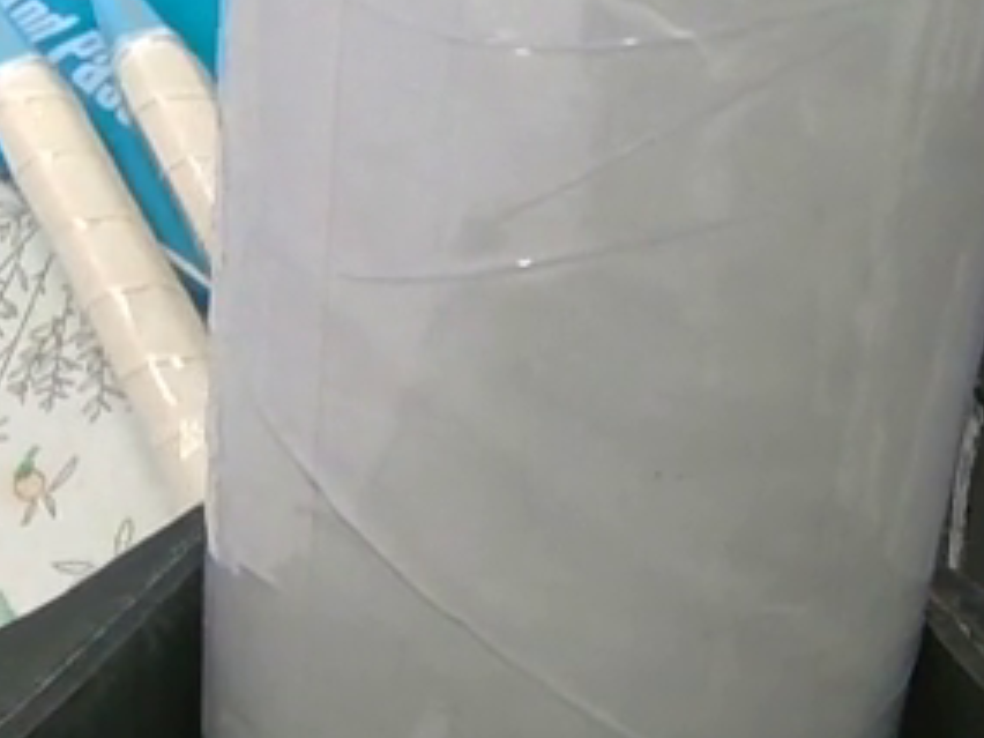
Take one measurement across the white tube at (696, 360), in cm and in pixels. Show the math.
Real size ≈ 5.3 cm
Opposite edges: (215, 347), (970, 368)
Apparent size = sqrt((970 - 215)^2 + (368 - 347)^2) = 755 px
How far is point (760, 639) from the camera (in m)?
0.089
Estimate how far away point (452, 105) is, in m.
0.079
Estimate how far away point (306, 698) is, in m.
0.094
